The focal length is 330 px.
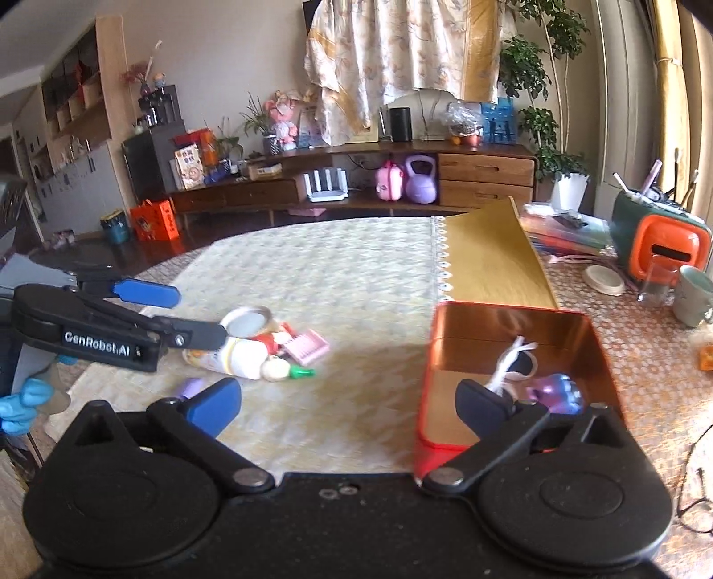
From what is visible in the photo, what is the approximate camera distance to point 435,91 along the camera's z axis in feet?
5.32

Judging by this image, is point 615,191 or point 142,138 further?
point 142,138

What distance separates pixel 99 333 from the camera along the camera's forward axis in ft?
0.40

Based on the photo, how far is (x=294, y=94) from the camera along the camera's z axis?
5.951 ft

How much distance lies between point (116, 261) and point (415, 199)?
231.4cm

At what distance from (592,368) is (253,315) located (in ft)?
1.42

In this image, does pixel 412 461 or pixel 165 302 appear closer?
pixel 165 302

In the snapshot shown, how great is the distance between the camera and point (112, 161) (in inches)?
88.33

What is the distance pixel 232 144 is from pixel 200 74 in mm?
688

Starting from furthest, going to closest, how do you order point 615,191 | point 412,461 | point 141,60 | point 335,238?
point 141,60 → point 615,191 → point 335,238 → point 412,461

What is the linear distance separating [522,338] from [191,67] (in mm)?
2841

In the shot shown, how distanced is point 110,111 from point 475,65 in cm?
298.0

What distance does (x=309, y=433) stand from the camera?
0.31m

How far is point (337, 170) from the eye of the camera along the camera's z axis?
1.96m

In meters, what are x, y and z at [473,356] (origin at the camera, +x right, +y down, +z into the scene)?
(0.142, 0.060, 0.362)

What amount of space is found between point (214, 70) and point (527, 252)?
2.51 m

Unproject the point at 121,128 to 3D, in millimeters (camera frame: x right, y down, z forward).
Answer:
(-2114, -1622, 2197)

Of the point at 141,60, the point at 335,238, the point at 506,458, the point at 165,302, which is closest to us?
the point at 506,458

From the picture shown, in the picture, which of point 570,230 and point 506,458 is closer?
point 506,458

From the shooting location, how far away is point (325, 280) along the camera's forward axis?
1.793ft

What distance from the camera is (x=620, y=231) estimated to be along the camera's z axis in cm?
45.0

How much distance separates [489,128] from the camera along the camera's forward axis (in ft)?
5.28

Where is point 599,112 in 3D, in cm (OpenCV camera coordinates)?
(132.5, -101.8, 116.4)
